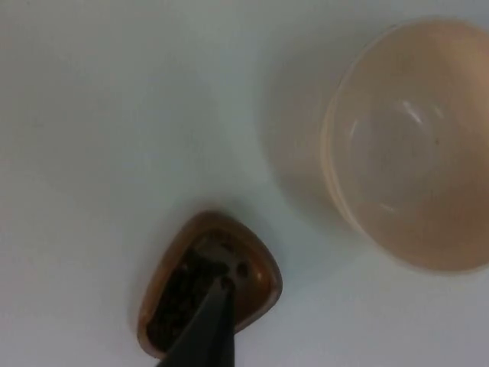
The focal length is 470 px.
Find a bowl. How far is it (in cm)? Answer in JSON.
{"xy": [409, 145], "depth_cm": 33.2}
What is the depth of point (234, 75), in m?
0.31
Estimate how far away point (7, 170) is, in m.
0.28
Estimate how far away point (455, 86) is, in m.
0.31
